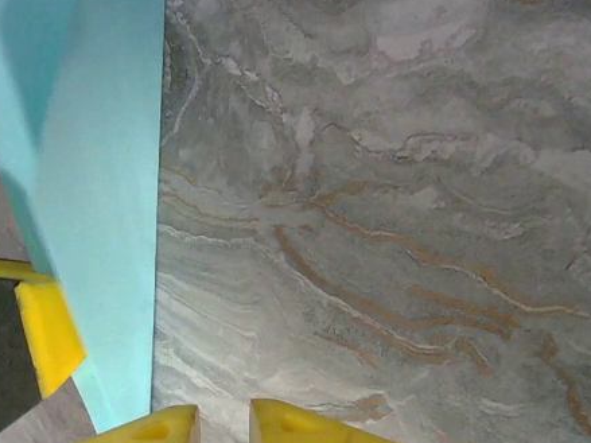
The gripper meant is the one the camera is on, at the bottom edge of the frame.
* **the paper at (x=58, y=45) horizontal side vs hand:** Left.
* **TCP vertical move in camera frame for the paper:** Up.
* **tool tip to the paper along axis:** 111 millimeters.
